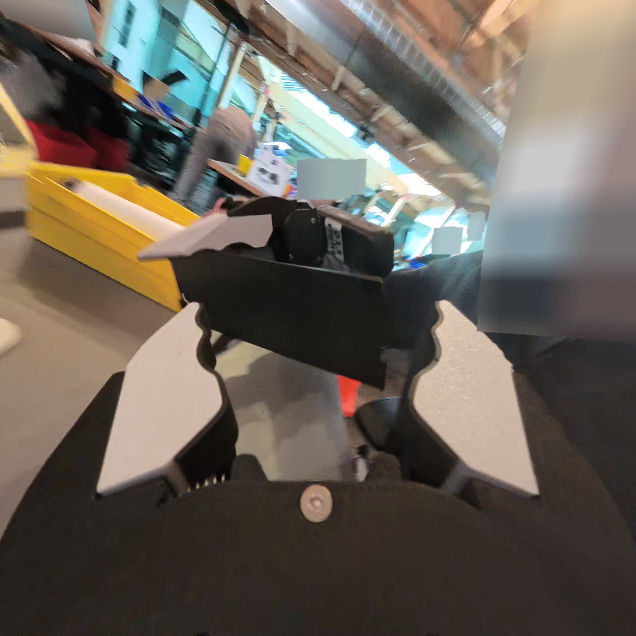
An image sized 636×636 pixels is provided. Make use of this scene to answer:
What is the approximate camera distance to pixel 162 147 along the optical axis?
3745 mm

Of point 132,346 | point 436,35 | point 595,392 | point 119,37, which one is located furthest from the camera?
point 119,37

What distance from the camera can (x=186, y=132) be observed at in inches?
141.63

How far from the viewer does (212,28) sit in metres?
4.841

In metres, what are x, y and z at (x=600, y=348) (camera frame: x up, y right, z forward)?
(-0.031, 0.279, 0.264)

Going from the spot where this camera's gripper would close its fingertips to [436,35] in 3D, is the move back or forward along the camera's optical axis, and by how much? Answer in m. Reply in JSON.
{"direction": "forward", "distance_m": 3.064}

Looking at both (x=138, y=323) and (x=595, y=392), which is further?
(x=138, y=323)

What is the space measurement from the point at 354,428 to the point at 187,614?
47.6 centimetres

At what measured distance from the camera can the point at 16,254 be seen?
357mm

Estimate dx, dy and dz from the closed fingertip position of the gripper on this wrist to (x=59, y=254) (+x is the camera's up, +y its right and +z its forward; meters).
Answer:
(0.084, -0.388, 0.258)

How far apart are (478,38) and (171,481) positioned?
4.536 meters

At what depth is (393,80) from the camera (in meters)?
3.451

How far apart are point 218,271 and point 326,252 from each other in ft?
0.407

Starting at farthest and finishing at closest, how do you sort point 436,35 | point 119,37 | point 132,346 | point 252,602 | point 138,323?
point 119,37, point 436,35, point 138,323, point 132,346, point 252,602

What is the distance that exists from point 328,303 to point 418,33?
13.935ft

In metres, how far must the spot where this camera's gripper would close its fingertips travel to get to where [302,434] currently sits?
0.289

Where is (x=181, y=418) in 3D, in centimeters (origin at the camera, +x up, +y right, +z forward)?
(-2.6, -3.5, 6.8)

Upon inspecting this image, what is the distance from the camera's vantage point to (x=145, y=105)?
9.377 ft

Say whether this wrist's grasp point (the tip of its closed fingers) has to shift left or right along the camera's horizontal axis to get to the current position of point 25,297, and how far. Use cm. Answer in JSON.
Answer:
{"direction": "left", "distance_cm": 34.5}

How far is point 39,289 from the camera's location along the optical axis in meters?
0.334

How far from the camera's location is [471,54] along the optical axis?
10.549 ft

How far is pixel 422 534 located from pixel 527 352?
34.6 centimetres

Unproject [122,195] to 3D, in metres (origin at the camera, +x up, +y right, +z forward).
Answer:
(0.244, -0.391, 0.533)

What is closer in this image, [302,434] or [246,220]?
[246,220]

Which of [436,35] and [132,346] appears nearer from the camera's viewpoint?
[132,346]

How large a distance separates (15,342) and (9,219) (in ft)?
0.893

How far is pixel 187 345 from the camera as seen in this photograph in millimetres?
92
